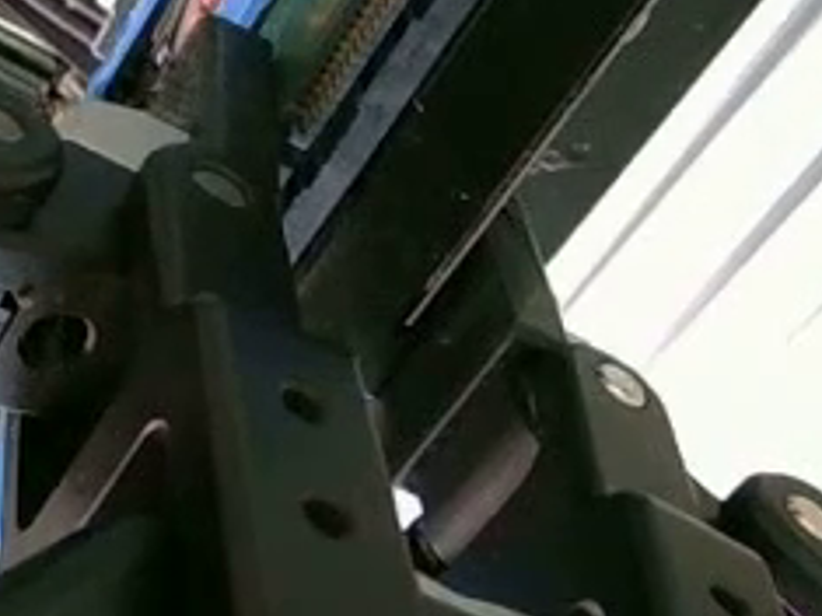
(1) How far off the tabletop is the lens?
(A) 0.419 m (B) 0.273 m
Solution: (A) 0.419 m
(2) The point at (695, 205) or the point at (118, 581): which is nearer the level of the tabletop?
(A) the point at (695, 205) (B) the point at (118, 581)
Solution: (A) the point at (695, 205)
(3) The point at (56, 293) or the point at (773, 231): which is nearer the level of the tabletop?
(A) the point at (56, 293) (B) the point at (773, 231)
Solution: (B) the point at (773, 231)
